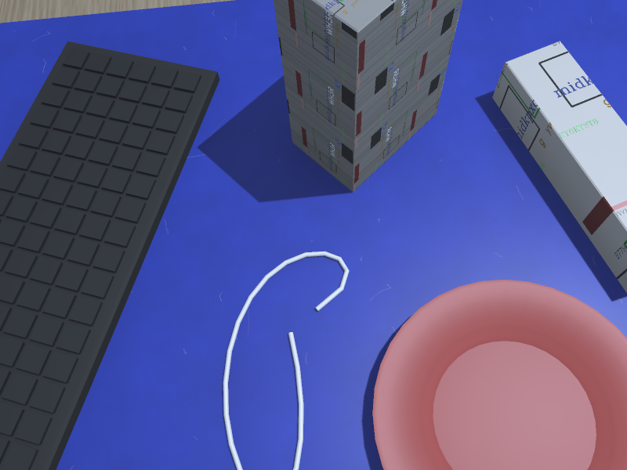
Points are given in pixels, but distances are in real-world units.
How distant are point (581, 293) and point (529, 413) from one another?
90mm

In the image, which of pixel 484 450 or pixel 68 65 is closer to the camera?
pixel 484 450

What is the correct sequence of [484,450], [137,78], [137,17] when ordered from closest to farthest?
1. [484,450]
2. [137,78]
3. [137,17]

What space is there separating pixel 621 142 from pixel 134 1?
4.885 ft

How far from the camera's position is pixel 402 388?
37.9 centimetres

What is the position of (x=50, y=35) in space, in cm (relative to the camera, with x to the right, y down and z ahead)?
(-22.2, -16.8, 52.4)

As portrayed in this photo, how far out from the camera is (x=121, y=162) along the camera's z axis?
449 mm

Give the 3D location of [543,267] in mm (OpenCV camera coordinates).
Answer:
(156, 22, 420)

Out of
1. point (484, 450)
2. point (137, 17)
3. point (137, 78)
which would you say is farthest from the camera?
point (137, 17)

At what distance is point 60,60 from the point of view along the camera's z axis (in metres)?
0.494

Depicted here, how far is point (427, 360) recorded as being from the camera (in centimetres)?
38.7

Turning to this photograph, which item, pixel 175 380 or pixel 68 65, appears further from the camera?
pixel 68 65

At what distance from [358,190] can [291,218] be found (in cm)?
5.3

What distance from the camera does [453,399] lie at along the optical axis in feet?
1.256

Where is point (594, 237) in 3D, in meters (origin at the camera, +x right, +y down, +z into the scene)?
(0.190, 0.002, 0.420)

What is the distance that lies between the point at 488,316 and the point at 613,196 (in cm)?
10.9

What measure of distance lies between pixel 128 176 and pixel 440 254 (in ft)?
0.745

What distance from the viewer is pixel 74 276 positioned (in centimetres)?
41.4

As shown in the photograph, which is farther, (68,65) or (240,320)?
(68,65)

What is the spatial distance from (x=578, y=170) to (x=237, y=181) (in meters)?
0.235

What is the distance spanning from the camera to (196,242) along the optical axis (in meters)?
0.439

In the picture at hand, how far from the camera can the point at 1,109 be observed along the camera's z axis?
1.622 ft

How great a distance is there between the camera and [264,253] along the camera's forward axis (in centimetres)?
43.3
